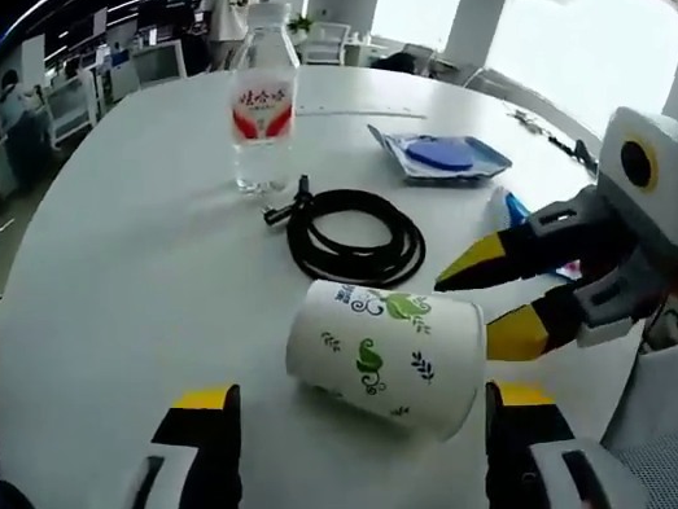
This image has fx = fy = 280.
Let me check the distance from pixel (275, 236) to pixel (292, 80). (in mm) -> 126
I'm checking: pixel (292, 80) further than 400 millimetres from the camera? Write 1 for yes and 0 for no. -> 0
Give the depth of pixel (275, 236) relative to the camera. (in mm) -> 218
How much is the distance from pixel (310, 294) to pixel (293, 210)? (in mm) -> 112
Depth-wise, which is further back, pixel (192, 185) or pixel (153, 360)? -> pixel (192, 185)
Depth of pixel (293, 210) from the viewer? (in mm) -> 219
